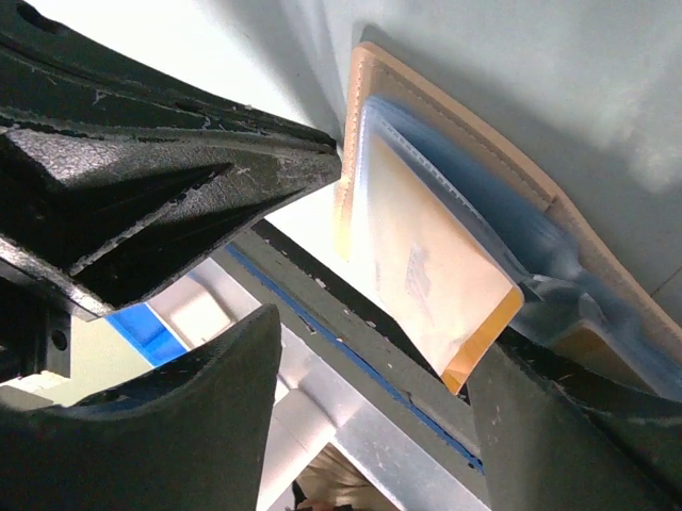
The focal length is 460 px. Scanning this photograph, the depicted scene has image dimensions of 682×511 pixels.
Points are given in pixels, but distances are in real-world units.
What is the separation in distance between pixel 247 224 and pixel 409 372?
0.13 meters

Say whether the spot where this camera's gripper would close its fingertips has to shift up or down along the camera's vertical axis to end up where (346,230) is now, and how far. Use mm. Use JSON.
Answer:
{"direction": "up", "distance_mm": 27}

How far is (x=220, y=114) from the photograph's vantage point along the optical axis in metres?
0.12

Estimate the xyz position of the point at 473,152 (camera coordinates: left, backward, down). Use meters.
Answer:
(-0.029, -0.098, -0.022)

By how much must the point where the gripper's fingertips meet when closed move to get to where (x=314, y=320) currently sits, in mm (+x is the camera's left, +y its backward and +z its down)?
(26, -149, 25)

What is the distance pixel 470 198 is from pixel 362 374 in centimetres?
21.0

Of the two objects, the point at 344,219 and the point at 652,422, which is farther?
the point at 344,219

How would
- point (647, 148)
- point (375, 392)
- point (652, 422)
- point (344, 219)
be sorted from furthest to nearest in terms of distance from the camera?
point (375, 392) → point (344, 219) → point (647, 148) → point (652, 422)

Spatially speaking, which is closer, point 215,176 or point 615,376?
point 615,376

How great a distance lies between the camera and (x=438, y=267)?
113mm

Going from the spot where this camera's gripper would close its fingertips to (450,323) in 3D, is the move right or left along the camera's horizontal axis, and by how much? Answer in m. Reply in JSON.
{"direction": "right", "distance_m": 0.019}

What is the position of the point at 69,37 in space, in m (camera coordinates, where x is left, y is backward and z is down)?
(0.062, -0.108, -0.050)

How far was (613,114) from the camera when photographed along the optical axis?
7.4cm

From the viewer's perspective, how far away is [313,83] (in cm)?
13.3

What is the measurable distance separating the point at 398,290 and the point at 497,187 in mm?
53

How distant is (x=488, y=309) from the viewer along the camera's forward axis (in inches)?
3.97

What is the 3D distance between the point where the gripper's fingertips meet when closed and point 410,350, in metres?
0.07

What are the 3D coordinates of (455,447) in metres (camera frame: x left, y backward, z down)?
(-0.064, -0.250, 0.107)

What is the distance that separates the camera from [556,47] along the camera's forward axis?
0.243ft

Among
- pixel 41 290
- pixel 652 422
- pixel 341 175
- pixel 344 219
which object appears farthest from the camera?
pixel 344 219

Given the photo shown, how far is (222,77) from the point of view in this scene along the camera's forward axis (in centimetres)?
17.5

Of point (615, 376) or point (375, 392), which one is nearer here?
point (615, 376)

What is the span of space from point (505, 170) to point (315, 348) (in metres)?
0.26

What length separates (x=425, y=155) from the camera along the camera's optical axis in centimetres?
10.4

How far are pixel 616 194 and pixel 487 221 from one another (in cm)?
2.6

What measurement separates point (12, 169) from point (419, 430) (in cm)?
24.7

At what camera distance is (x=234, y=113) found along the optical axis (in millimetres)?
124
